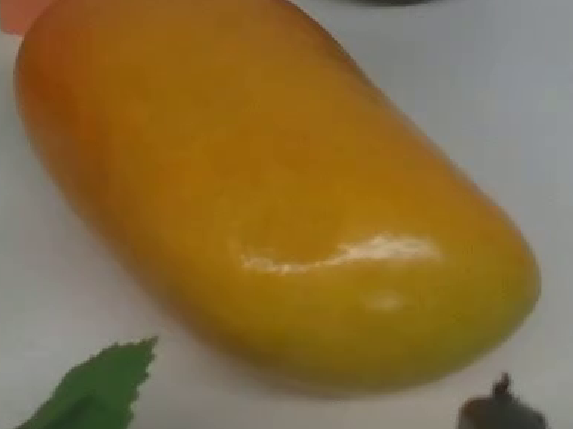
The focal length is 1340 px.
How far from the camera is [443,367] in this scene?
9.65 inches

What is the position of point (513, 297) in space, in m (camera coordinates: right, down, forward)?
(0.040, 0.014, 0.244)

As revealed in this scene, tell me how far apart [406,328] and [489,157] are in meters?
0.094

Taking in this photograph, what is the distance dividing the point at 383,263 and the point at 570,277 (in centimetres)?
7.4

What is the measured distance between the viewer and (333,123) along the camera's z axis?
0.248 meters

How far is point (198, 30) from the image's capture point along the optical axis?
0.262 m

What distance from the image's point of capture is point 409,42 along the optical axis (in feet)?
1.151

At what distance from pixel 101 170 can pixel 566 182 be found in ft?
0.380

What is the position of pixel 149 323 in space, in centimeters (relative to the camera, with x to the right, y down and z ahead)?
(-2.9, 2.3, 28.0)

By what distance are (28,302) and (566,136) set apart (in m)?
0.133

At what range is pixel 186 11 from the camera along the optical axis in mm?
267

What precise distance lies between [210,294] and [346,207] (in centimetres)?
2.9

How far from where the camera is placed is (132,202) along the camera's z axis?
0.249 meters

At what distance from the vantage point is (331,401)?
0.882ft

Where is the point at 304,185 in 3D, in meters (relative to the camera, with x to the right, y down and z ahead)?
(0.003, -0.005, 0.239)

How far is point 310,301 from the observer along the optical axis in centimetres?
23.5

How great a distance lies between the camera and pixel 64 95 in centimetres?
26.4
